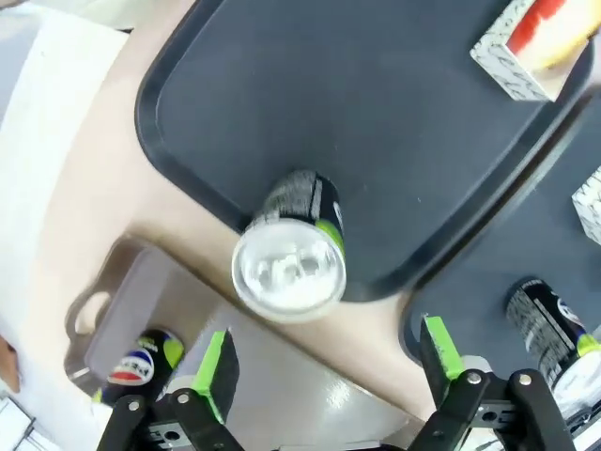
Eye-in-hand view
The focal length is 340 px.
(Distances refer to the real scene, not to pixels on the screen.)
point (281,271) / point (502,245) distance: 213 millimetres
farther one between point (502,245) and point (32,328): Point (32,328)
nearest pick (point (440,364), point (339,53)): Point (440,364)
